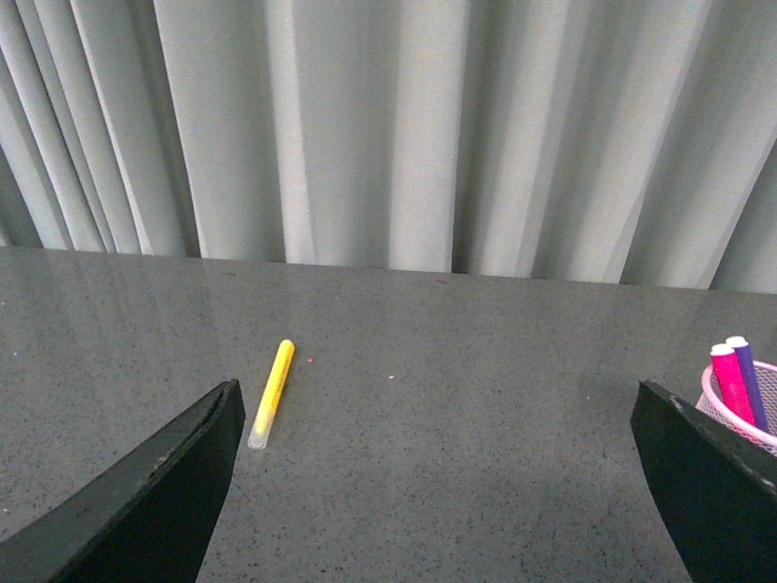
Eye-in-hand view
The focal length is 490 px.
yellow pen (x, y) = (273, 391)
